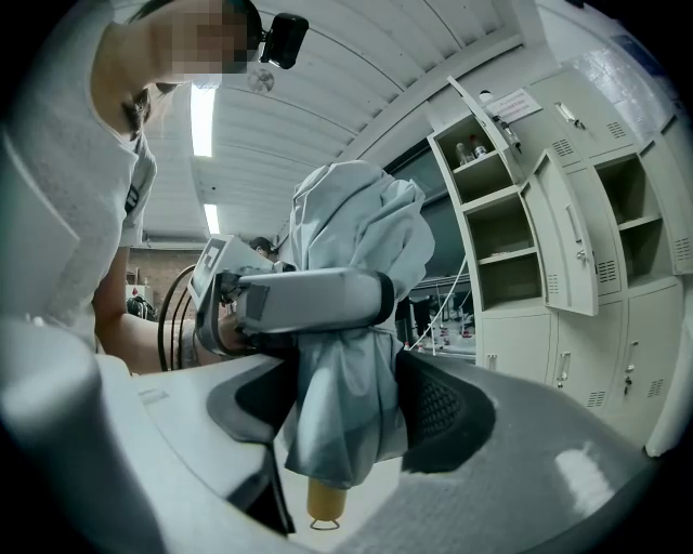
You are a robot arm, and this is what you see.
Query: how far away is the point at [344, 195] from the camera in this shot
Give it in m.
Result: 0.09
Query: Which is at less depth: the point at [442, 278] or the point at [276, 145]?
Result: point at [442, 278]
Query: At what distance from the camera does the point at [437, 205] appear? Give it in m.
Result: 1.37
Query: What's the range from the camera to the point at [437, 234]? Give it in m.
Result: 1.41
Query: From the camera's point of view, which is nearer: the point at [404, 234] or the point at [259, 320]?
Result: point at [259, 320]
